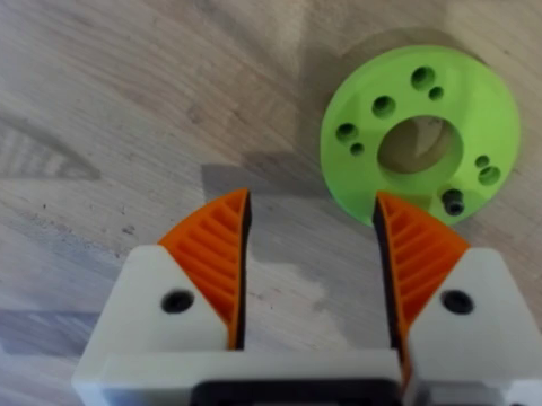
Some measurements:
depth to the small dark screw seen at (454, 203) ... 18.6 cm
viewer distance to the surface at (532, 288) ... 23.6 cm
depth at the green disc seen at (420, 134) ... 19.5 cm
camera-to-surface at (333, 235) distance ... 23.0 cm
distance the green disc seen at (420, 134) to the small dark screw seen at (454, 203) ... 3.7 cm
